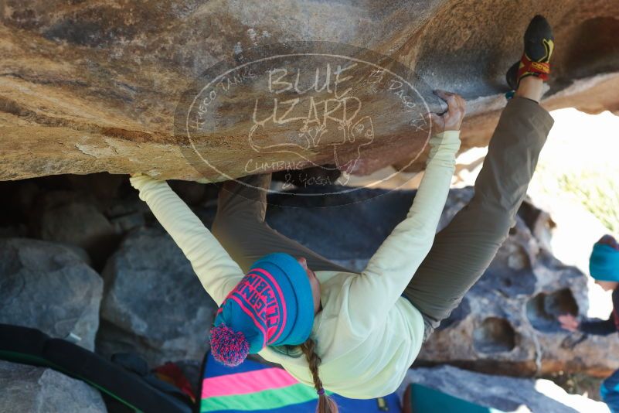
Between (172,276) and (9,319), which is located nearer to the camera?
(9,319)

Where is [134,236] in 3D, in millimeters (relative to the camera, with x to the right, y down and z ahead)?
(-885, 150, 2854)

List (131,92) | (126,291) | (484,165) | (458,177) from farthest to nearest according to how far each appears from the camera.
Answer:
(458,177), (126,291), (484,165), (131,92)

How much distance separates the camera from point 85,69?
42.9 inches

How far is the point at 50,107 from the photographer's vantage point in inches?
48.9

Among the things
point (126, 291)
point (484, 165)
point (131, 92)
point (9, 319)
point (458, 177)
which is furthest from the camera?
point (458, 177)

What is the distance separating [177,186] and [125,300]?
62cm

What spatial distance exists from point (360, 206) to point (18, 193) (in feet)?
5.93

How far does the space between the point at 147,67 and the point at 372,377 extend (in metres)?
0.96

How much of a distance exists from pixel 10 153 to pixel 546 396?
104 inches

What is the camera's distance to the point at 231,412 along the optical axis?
2.42 m

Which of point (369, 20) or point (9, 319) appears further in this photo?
point (9, 319)

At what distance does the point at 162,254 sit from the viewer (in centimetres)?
285

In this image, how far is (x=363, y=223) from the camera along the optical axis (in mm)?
3186

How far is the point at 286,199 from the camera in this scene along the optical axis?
303 centimetres

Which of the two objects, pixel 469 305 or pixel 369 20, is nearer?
pixel 369 20

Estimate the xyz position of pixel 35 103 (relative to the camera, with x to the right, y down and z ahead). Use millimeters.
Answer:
(-594, -224, 1229)

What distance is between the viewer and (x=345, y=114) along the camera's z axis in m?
1.54

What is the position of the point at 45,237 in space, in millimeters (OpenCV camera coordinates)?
(-1279, 148, 2738)

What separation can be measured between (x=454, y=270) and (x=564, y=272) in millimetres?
1617

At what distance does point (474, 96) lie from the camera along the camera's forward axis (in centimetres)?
217

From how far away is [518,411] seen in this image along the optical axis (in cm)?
272

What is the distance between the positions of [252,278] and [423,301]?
63 centimetres
